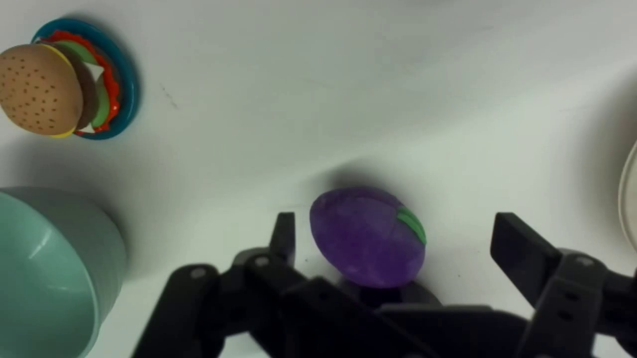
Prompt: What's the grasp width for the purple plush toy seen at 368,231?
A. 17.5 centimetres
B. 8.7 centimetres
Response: B. 8.7 centimetres

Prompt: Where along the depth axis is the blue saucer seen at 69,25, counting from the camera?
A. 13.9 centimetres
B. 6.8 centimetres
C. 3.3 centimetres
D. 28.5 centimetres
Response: D. 28.5 centimetres

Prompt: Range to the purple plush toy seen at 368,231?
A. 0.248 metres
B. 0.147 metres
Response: A. 0.248 metres

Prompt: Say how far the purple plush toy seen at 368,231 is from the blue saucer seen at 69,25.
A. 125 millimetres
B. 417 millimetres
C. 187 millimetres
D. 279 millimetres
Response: D. 279 millimetres

